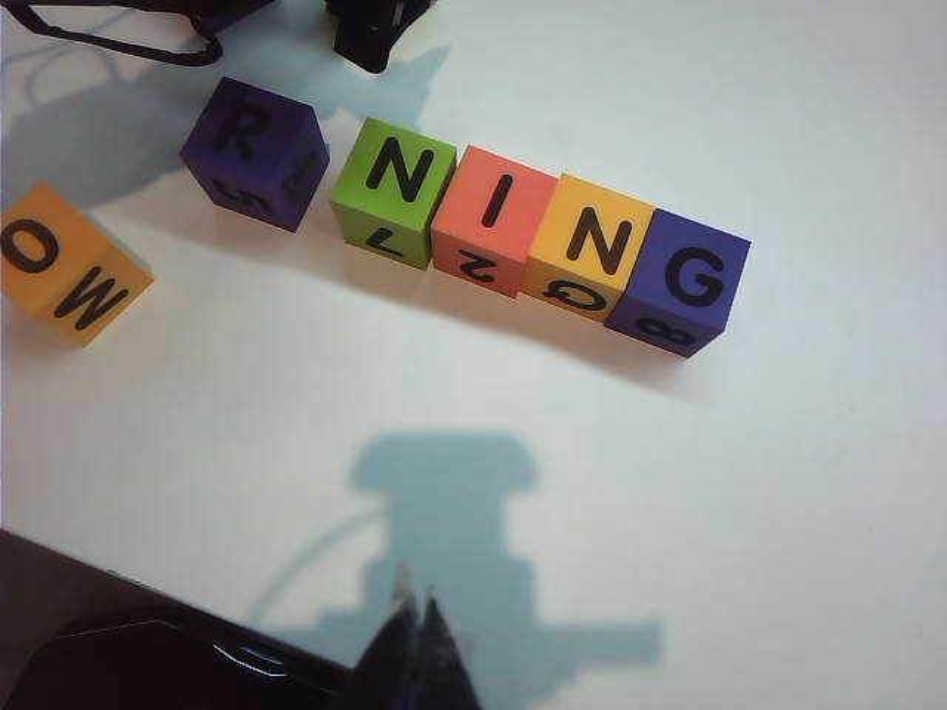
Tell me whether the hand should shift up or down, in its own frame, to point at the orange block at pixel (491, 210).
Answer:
down
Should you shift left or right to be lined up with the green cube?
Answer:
left
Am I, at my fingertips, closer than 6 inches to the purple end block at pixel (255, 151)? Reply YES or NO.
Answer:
NO
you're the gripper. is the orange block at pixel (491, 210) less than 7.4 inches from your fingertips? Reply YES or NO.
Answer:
NO
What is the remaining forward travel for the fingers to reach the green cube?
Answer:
10.9 inches
